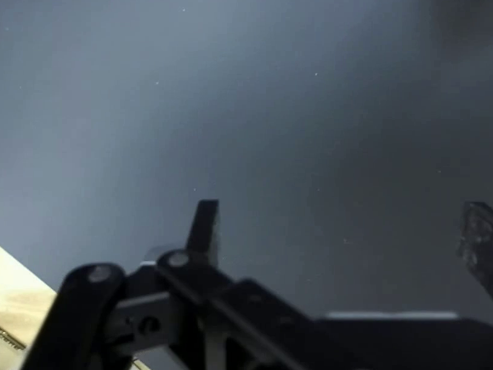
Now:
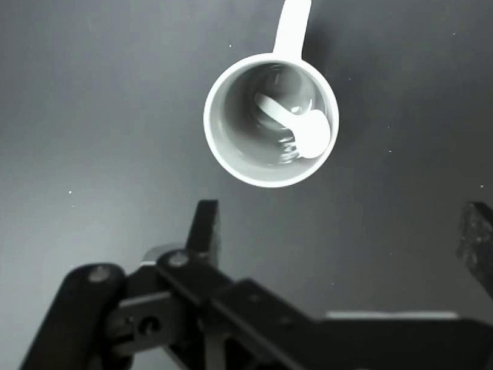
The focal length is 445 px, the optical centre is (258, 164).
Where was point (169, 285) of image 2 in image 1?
on the gripper
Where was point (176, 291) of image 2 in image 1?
on the gripper
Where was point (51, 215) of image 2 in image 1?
[155, 14]
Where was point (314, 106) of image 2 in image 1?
out of view
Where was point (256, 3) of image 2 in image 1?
out of view
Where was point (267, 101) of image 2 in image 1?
out of view
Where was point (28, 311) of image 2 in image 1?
[90, 122]
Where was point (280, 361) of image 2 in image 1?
on the gripper
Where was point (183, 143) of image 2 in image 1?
out of view
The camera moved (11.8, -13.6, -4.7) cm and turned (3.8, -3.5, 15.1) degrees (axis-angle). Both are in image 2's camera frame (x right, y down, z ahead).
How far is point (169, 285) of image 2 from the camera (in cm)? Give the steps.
Same point in image 1: it moves with the camera, so can't triangulate
Depth ≈ 10.8 cm
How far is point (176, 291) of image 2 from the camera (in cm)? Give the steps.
Same point in image 1: it moves with the camera, so can't triangulate
Depth ≈ 10.5 cm
